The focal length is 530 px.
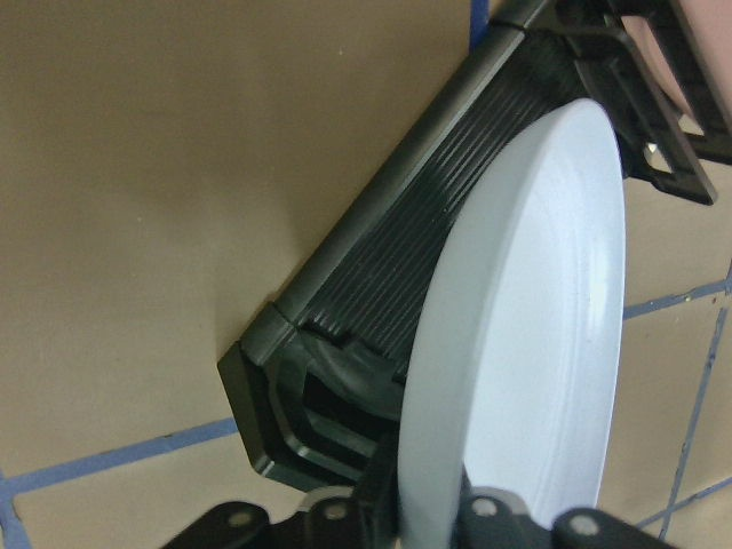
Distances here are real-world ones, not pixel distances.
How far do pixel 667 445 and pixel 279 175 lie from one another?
1.366 feet

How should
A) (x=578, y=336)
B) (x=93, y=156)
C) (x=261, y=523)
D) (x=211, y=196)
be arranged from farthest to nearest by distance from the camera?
(x=578, y=336), (x=211, y=196), (x=93, y=156), (x=261, y=523)

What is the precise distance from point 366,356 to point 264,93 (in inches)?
5.05

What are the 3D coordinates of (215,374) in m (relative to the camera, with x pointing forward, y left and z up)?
(0.251, 0.073, -0.046)

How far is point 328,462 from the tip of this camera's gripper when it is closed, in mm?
59

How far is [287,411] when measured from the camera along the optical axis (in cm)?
21.6

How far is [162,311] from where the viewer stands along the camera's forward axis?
231mm

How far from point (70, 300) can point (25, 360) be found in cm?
3.1

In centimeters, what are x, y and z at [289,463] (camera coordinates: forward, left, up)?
(20.3, 3.0, -7.2)

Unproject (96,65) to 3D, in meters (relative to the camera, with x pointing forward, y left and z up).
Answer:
(0.189, 0.097, 0.076)

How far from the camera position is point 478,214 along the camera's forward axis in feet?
0.414

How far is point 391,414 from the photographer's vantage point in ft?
0.859

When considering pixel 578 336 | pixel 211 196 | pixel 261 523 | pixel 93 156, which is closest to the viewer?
pixel 261 523

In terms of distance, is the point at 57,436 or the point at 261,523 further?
the point at 57,436

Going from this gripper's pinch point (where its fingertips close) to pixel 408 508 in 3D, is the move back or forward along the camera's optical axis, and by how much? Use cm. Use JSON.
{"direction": "back", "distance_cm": 4.4}

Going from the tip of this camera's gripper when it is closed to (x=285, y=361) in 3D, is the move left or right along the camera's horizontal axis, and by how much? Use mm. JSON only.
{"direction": "left", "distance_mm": 49}

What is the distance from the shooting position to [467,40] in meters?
0.243

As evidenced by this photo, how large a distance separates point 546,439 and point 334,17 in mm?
206

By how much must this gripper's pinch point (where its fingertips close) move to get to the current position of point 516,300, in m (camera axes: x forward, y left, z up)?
(0.048, -0.045, 0.048)

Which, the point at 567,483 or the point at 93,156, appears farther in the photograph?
the point at 567,483

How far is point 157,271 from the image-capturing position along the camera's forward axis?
0.733ft

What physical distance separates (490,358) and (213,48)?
0.520 ft

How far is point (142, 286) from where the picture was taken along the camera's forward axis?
0.732 feet

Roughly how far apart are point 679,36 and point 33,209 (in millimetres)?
261

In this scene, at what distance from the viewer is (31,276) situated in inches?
8.04

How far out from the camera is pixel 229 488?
27.9 cm

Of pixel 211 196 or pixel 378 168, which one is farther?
pixel 378 168
